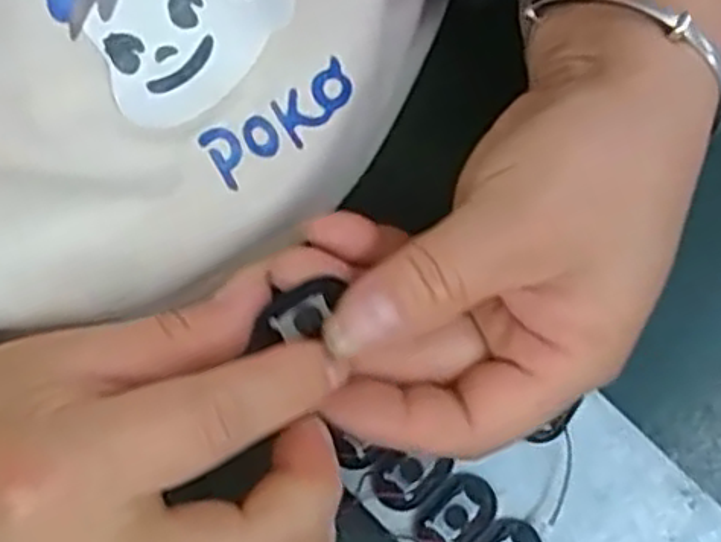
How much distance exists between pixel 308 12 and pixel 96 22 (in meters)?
0.052

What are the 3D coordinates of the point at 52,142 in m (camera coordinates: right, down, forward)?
(-0.078, -0.032, 0.230)

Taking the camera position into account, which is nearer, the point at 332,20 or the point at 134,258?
the point at 332,20

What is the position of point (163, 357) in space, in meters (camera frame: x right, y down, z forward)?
(-0.049, 0.021, 0.221)

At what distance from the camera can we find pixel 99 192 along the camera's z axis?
24.1 cm

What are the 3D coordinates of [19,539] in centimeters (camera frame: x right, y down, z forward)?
(-6.9, 5.5, 18.3)

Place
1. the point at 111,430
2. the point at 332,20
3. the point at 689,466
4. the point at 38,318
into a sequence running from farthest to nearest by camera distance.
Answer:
the point at 689,466 > the point at 38,318 > the point at 332,20 > the point at 111,430

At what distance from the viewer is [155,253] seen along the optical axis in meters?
0.257

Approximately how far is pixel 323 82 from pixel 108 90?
0.055 m

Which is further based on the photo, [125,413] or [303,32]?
[303,32]

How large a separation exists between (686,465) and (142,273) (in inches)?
7.07

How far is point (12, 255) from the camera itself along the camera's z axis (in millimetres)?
239

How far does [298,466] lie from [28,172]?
4.01 inches

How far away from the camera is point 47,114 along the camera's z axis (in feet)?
0.749

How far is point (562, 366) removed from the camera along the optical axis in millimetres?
216

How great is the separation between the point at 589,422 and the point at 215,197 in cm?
13.7

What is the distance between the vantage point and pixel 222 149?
0.251 meters

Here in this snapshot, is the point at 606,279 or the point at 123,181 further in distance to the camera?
the point at 123,181

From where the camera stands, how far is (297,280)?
0.765 ft

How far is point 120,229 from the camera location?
24.9 cm

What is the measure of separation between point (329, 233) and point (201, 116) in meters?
0.047

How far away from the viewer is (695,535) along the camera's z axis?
271 millimetres

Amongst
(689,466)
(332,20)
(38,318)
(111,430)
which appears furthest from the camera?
(689,466)
